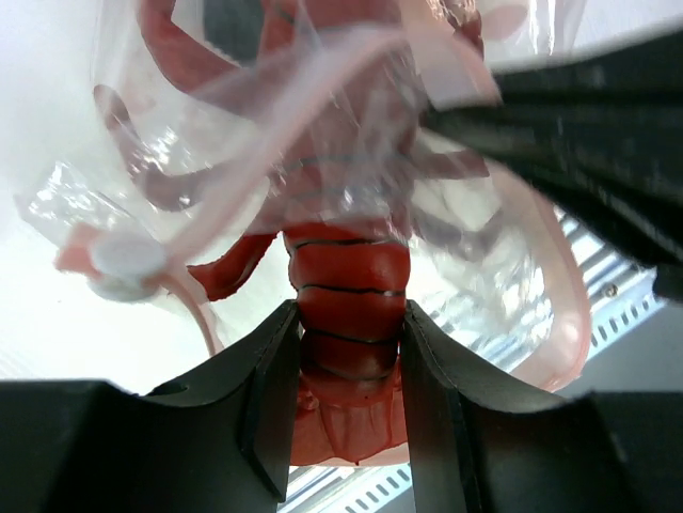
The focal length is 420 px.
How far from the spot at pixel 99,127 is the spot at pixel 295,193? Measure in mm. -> Approx. 161 mm
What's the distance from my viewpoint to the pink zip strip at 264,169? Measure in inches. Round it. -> Approx. 5 in
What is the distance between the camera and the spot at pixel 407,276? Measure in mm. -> Approx. 133 mm
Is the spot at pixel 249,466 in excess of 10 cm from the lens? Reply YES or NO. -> NO
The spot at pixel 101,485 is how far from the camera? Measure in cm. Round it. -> Approx. 4 cm
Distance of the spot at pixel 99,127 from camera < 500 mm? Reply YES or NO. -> YES
